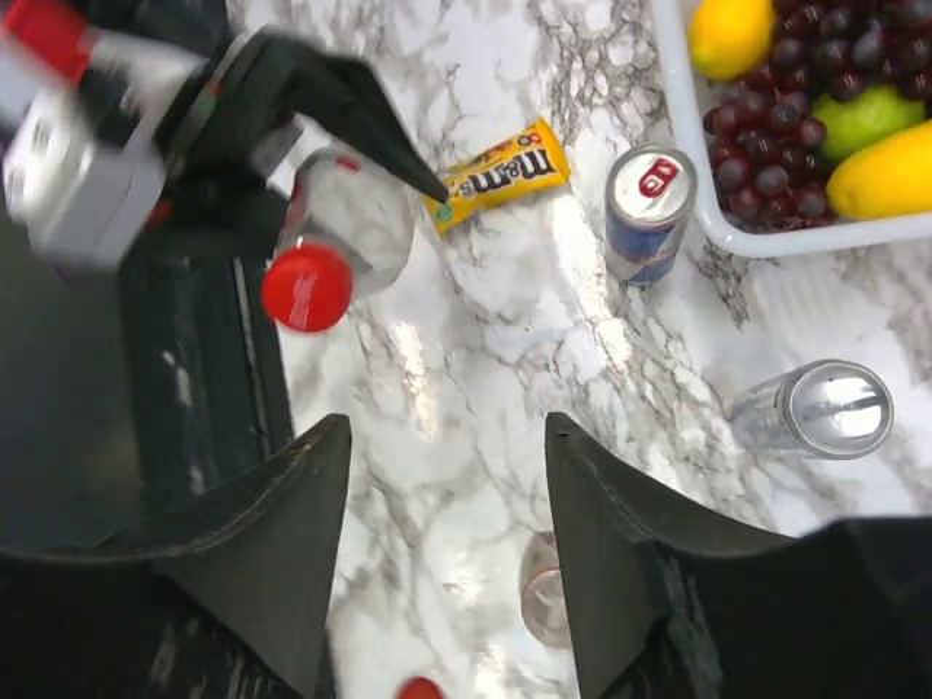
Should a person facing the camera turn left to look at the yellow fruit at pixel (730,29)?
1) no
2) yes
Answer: 2) yes
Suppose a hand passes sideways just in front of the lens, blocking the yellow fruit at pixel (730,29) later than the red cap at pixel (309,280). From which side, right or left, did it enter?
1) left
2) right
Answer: 1) left
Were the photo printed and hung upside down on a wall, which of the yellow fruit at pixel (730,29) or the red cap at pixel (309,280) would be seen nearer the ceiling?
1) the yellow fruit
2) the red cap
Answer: 2) the red cap
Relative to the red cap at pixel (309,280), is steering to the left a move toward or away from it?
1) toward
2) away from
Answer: 1) toward
